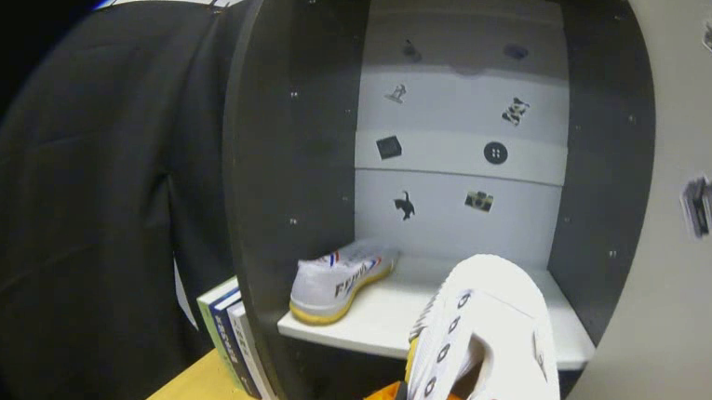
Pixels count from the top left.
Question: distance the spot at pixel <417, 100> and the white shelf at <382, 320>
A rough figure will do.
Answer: about 38 cm

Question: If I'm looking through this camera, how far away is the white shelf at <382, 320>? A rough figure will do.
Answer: about 29 cm

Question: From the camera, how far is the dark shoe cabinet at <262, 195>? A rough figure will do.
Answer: about 28 cm

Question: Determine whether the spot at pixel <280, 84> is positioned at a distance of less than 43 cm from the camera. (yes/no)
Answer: yes

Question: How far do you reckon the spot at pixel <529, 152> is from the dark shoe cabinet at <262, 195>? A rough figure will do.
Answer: about 39 cm

